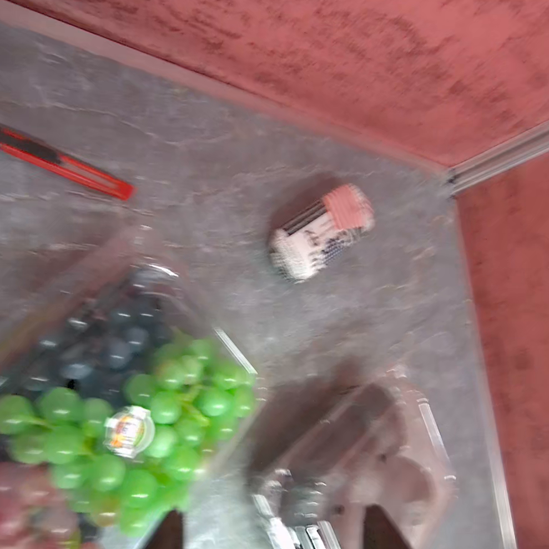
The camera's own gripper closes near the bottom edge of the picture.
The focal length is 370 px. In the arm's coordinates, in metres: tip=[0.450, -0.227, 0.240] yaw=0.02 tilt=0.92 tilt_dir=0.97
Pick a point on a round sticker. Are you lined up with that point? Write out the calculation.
Round sticker: at (130, 430)
Going straight down, the gripper lands at: (116, 462)
Gap right in the image ≈ 0.002 m
Gap up in the image ≈ 0.017 m
Image right, in the arm's axes = (cos(yaw), sin(yaw)) = (cos(0.02), sin(0.02)) = (1.000, 0.020)
Image up, in the arm's axes = (-sin(yaw), cos(yaw)) = (-0.020, 1.000)
Move = gap right · image right + gap up · image up = 0.002 · (1.000, 0.020) + 0.017 · (-0.020, 1.000) = (0.002, 0.017) m
Target = tip + move = (0.450, -0.227) + (0.002, 0.017) = (0.452, -0.210) m
Length of the move = √(0.002² + 0.017²) = 0.017 m
Lined up (within 0.02 m)? 0.017 < 0.02, so yes
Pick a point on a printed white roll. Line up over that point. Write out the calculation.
Printed white roll: at (321, 232)
Going straight down, the gripper lands at: (116, 462)
Gap right in the image ≈ 0.199 m
Gap up in the image ≈ 0.197 m
Image right, in the arm's axes = (cos(yaw), sin(yaw)) = (cos(0.02), sin(0.02)) = (1.000, 0.020)
Image up, in the arm's axes = (-sin(yaw), cos(yaw)) = (-0.020, 1.000)
Move = gap right · image right + gap up · image up = 0.199 · (1.000, 0.020) + 0.197 · (-0.020, 1.000) = (0.195, 0.201) m
Target = tip + move = (0.450, -0.227) + (0.195, 0.201) = (0.645, -0.026) m
Length of the move = √(0.195² + 0.201²) = 0.280 m
Lined up before moving (within 0.02 m)? 0.280 ≥ 0.02, so no
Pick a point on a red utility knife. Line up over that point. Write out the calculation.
Red utility knife: at (56, 162)
Going straight down, the gripper lands at: (116, 462)
Gap right in the image ≈ -0.042 m
Gap up in the image ≈ 0.195 m
Image right, in the arm's axes = (cos(yaw), sin(yaw)) = (cos(0.02), sin(0.02)) = (1.000, 0.020)
Image up, in the arm's axes = (-sin(yaw), cos(yaw)) = (-0.020, 1.000)
Move = gap right · image right + gap up · image up = -0.042 · (1.000, 0.020) + 0.195 · (-0.020, 1.000) = (-0.046, 0.194) m
Target = tip + move = (0.450, -0.227) + (-0.046, 0.194) = (0.404, -0.033) m
Length of the move = √((-0.046)² + 0.194²) = 0.199 m
Lined up before moving (within 0.02 m)? 0.199 ≥ 0.02, so no
